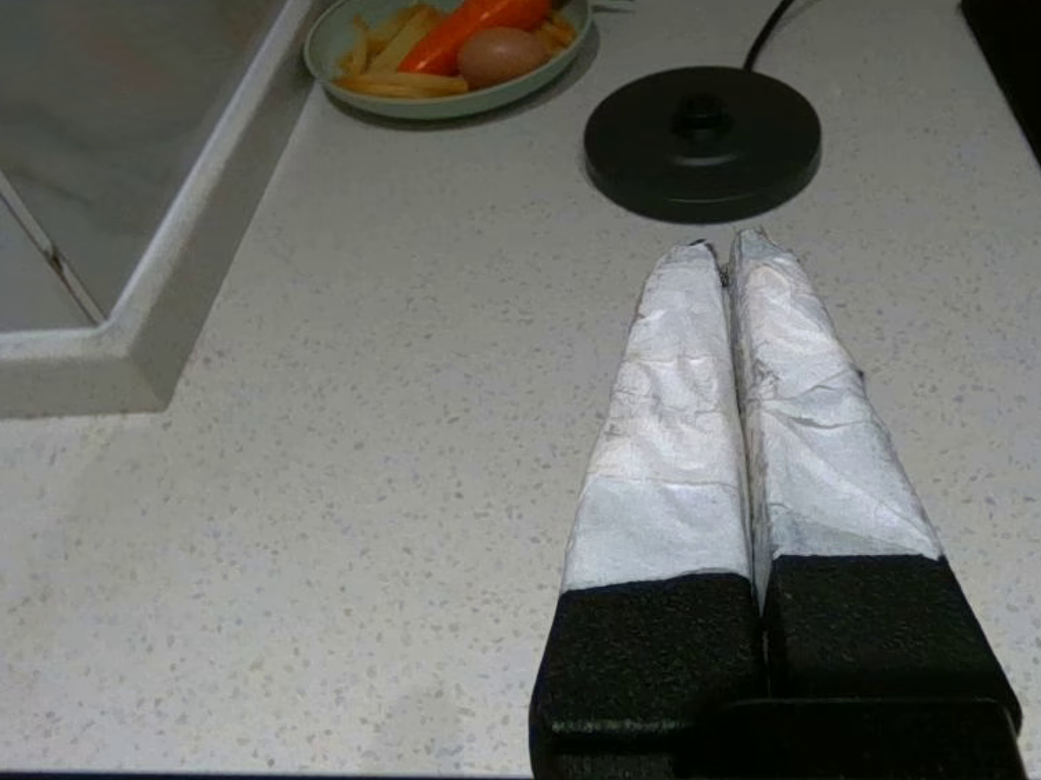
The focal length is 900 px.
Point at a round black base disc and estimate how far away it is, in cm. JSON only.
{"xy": [704, 131], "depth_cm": 51.4}
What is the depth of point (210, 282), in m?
0.468
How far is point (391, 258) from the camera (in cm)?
48.4
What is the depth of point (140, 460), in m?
0.401
